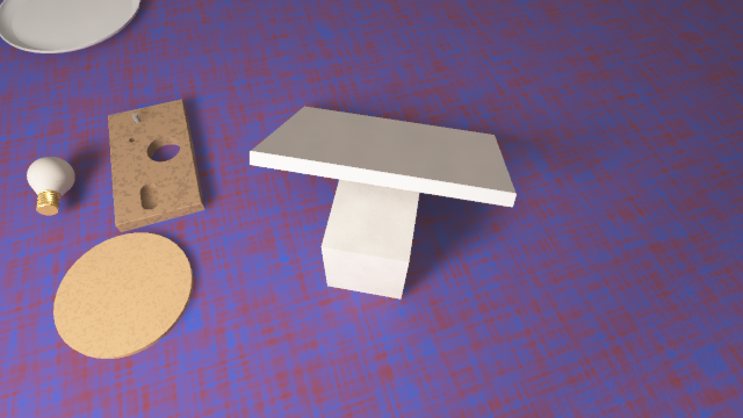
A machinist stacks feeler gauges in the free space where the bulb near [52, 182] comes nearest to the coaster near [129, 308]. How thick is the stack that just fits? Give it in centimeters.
4 centimeters.
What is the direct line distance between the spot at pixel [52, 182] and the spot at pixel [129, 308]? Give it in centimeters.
12 centimeters.
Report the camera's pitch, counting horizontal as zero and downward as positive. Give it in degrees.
58 degrees.
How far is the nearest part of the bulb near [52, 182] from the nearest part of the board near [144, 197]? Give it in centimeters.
3 centimeters.
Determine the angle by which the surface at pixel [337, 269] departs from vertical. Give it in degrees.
0 degrees.
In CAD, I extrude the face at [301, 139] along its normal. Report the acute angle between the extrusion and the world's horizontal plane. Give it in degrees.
58 degrees.
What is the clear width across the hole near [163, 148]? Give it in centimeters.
3 centimeters.
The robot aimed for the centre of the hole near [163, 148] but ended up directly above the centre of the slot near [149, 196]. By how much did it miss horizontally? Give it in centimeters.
5 centimeters.
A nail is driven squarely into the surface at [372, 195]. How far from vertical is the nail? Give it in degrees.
0 degrees.
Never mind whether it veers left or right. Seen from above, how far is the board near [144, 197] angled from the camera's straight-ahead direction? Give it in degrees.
21 degrees.
